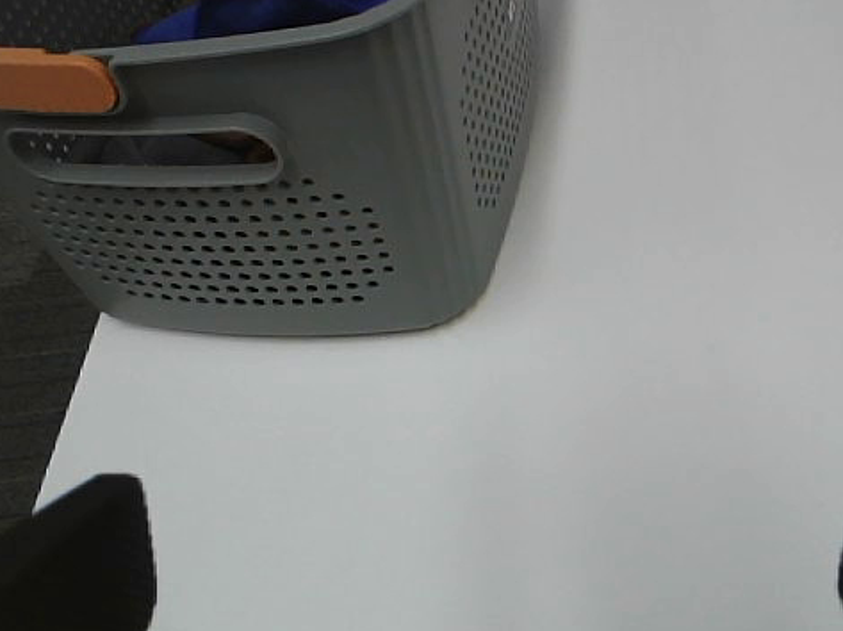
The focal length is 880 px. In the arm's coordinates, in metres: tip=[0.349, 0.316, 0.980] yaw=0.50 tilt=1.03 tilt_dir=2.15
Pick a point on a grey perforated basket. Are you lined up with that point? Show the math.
Grey perforated basket: pixel (287, 216)
Spot straight below the gripper: below the image
Offset right in the image ≈ -0.111 m
Offset up in the image ≈ 0.222 m
Image right, in the arm's axes = (cos(yaw), sin(yaw)) = (cos(0.50), sin(0.50)) = (0.878, 0.479)
Image up, in the arm's axes = (-sin(yaw), cos(yaw)) = (-0.479, 0.878)
Move = offset right × image right + offset up × image up = -0.111 × (0.878, 0.479) + 0.222 × (-0.479, 0.878) = (-0.204, 0.142) m
Goal = tip + move = (0.349, 0.316) + (-0.204, 0.142) = (0.145, 0.458) m
Distance to move = √((-0.204)² + 0.142²) = 0.249 m
Lined up (within 0.02 m)? 0.249 ≥ 0.02, so no
